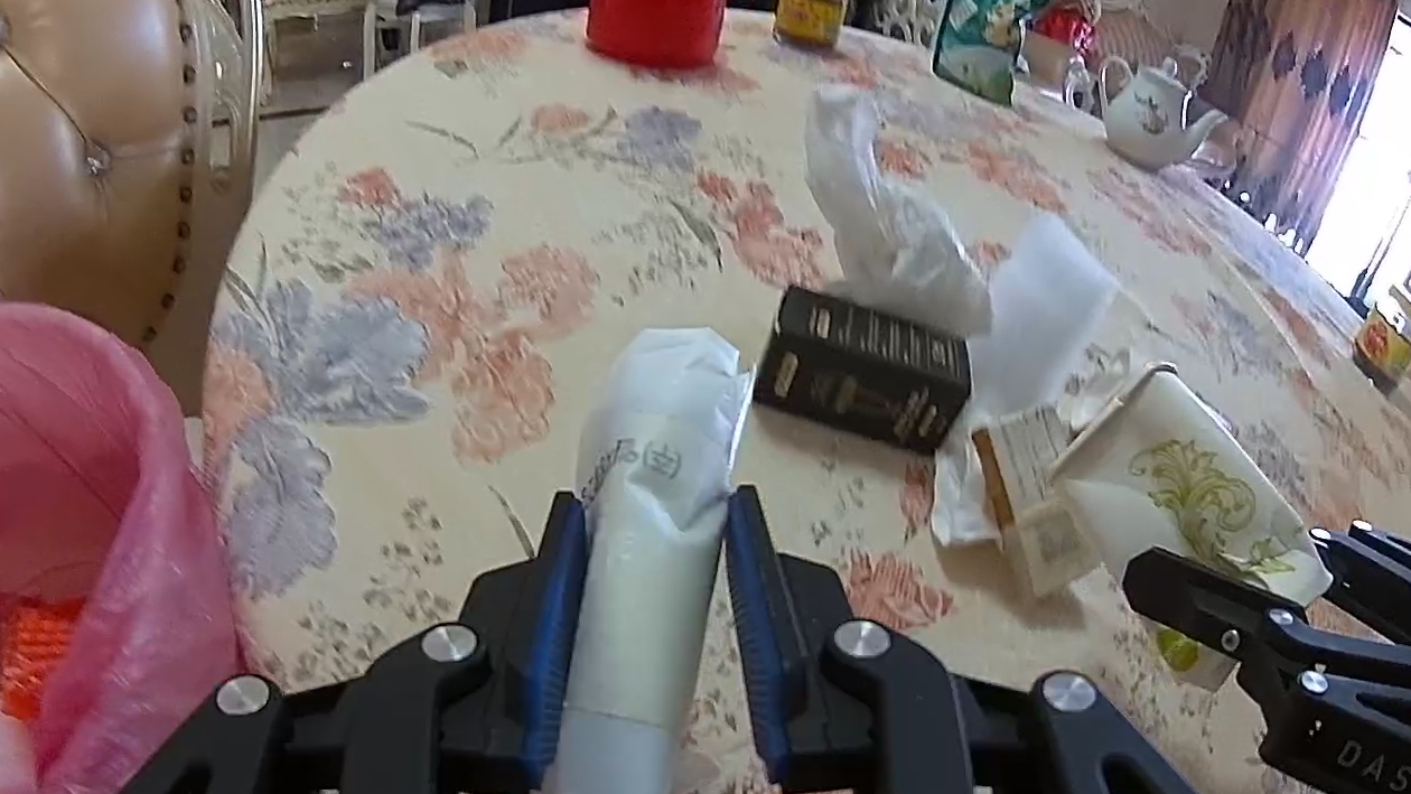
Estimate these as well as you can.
Should a gripper that must stay clear of the white teapot avoid moving right from the yellow-lidded jar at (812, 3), as seen by the camera?
yes
If the white teapot is tapped gently on its right side as the camera sees it, so it shifts a bit, are the yellow-lidded jar and the white teapot further apart or closer together afterwards?
closer together
If rows were numbered upward starting from the bottom edge, which of the yellow-lidded jar or the white teapot would be in a higher-numbered row?
the yellow-lidded jar
